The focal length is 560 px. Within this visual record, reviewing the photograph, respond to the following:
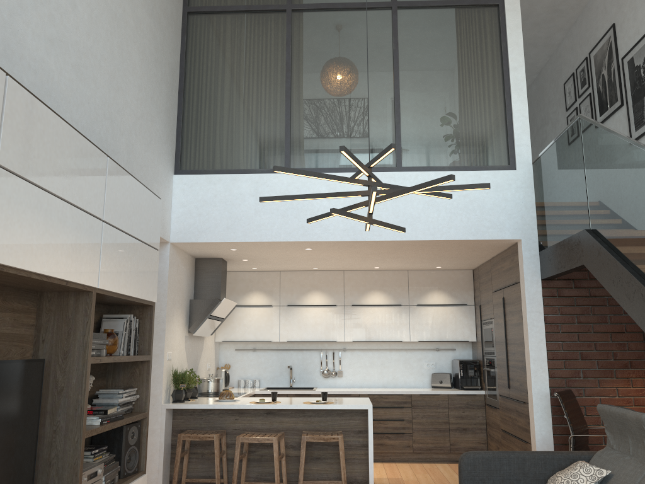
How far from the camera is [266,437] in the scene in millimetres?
4914

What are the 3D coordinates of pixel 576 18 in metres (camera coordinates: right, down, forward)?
(3.33, -2.92, 7.31)

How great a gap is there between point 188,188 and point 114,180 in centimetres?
228

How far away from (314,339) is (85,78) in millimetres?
4574

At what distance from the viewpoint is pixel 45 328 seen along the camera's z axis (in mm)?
3090

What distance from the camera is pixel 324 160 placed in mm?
5698

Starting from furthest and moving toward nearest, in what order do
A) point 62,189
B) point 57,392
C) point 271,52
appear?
point 271,52 > point 57,392 > point 62,189

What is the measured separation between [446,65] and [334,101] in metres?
1.24

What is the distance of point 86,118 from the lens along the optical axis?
377cm

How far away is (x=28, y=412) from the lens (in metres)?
2.78

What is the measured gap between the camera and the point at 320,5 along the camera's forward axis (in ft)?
19.7

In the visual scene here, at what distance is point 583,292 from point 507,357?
1.10m

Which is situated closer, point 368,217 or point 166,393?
point 368,217

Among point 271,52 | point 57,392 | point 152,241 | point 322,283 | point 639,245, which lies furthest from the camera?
point 322,283

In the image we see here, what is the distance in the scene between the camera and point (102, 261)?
3.20m

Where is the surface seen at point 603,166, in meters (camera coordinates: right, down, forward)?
(2.08, -0.56, 4.13)

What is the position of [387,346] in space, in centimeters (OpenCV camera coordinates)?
(89, 143, 763)

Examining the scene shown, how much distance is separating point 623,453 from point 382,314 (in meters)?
4.02

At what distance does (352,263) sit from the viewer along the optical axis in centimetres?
694

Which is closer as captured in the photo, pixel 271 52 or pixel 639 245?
pixel 639 245

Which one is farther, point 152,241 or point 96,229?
point 152,241

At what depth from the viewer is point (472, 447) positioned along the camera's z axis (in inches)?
267

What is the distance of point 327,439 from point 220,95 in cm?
360
